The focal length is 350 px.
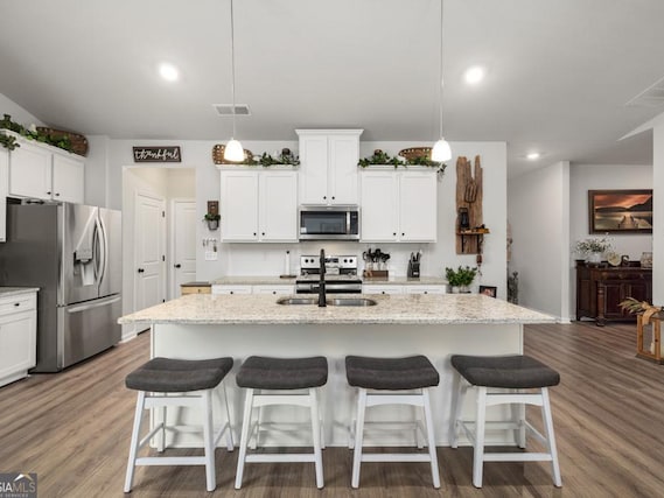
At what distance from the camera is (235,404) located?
2.16 meters

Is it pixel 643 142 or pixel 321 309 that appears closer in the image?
pixel 321 309

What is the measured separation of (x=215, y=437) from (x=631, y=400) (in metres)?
3.27

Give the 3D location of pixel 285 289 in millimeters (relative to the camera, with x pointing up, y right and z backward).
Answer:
(-475, -540, -4031)

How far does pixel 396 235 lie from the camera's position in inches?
168

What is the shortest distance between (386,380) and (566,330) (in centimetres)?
473

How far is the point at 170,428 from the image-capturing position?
7.12ft

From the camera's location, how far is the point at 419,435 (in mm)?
2134

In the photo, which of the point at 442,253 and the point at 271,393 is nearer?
the point at 271,393

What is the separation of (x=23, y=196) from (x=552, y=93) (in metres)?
5.68

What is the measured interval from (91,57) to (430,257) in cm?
431

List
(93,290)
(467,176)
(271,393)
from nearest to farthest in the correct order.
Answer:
(271,393), (93,290), (467,176)

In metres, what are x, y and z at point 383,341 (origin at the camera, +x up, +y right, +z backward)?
(-0.58, 0.32, -2.16)

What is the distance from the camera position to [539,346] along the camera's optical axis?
171 inches

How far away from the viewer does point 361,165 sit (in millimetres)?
4199

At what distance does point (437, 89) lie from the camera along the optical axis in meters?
3.66

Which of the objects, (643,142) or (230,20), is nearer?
(230,20)

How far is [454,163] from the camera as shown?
4659 mm

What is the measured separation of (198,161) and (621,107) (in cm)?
522

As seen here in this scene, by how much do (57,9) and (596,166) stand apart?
7.42m

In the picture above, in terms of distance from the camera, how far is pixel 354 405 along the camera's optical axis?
2.16 metres

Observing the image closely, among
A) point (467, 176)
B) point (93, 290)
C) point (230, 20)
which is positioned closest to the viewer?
point (230, 20)

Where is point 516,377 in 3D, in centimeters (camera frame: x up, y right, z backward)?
(-66, 95, -176)
